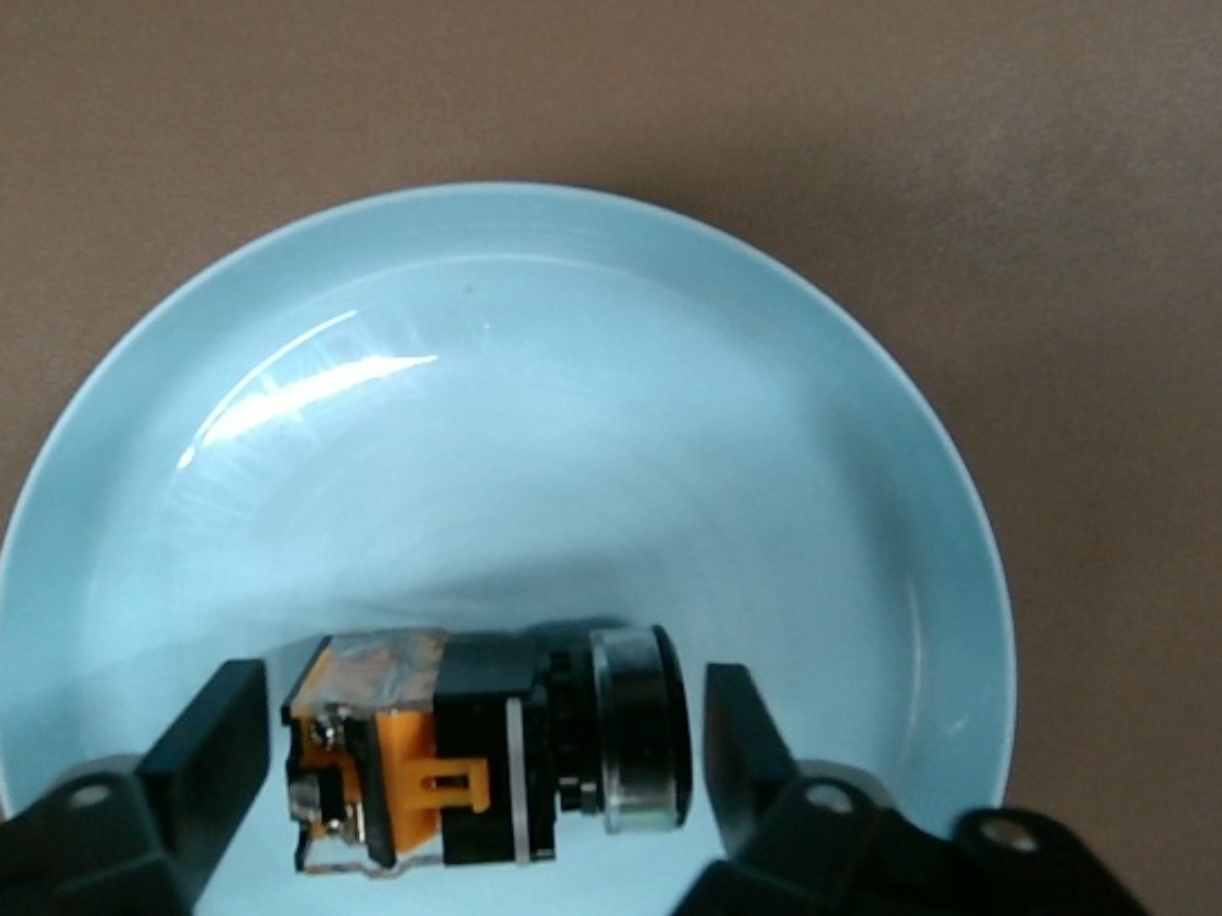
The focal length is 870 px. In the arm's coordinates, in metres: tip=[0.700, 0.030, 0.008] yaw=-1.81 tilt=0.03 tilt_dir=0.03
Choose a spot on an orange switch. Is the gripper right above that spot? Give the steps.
Orange switch: pixel (476, 749)
Where the gripper would land: (484, 721)
Error right in the picture ≈ 0.001 m
Error up in the picture ≈ 0.007 m, after correcting for the viewing angle (in raw pixels, the point is below the landing spot)
Picture right, in the arm's axes = (cos(yaw), sin(yaw)) = (cos(-1.81), sin(-1.81)) = (-0.237, -0.972)
Picture up, in the arm's axes = (-sin(yaw), cos(yaw)) = (0.972, -0.237)
Move = error right × picture right + error up × picture up = 0.001 × (-0.237, -0.972) + 0.007 × (0.972, -0.237) = (0.007, -0.003) m
Goal = tip + move = (0.700, 0.030) + (0.007, -0.003) = (0.707, 0.027) m
Length of the move = √(0.007² + (-0.003)²) = 0.008 m
Lined up (within 0.02 m)? 0.008 < 0.02, so yes
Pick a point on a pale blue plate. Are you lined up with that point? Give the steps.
Pale blue plate: pixel (485, 407)
Where the gripper would land: (484, 721)
Error right in the picture ≈ 0.002 m
Error up in the picture ≈ 0.060 m
Picture right, in the arm's axes = (cos(yaw), sin(yaw)) = (cos(-1.81), sin(-1.81)) = (-0.237, -0.972)
Picture up, in the arm's axes = (-sin(yaw), cos(yaw)) = (0.972, -0.237)
Move = error right × picture right + error up × picture up = 0.002 × (-0.237, -0.972) + 0.060 × (0.972, -0.237) = (0.058, -0.016) m
Goal = tip + move = (0.700, 0.030) + (0.058, -0.016) = (0.758, 0.014) m
Length of the move = √(0.058² + (-0.016)²) = 0.060 m
Lined up (within 0.02 m)? 0.060 ≥ 0.02, so no
